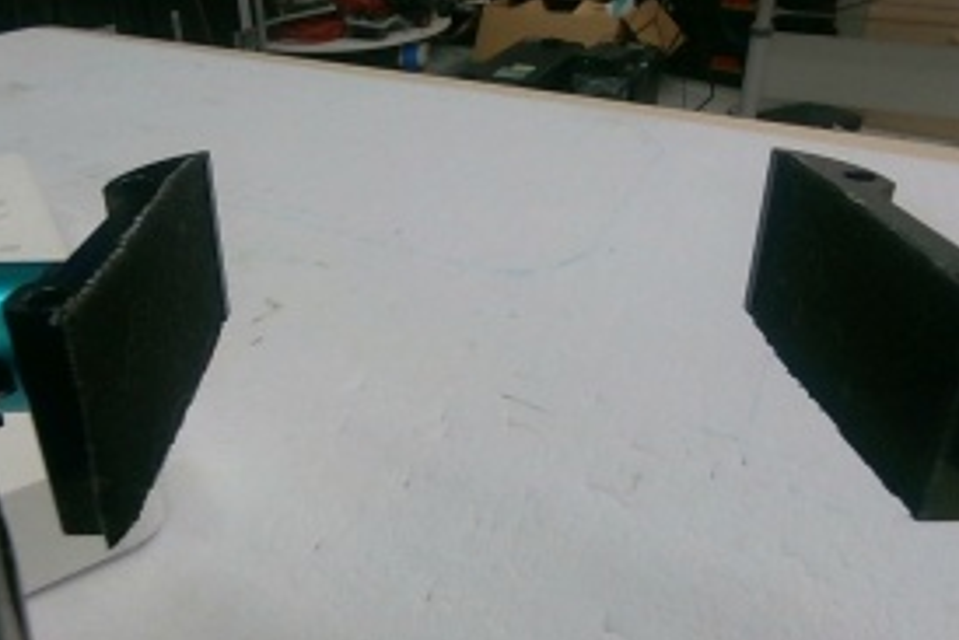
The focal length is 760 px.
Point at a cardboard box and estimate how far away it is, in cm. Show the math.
Location: (533, 15)
Edges: (479, 27), (668, 17)
Size in the image = √((668 - 479)² + (27 - 17)²) = 189 px
Physical size ≈ 64.5 cm
Depth = focal length · physical size / size in the image = 760 · 64.5 / 189 = 259.4 cm
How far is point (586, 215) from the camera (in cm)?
32.8
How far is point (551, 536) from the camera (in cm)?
17.8
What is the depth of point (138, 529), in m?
0.179
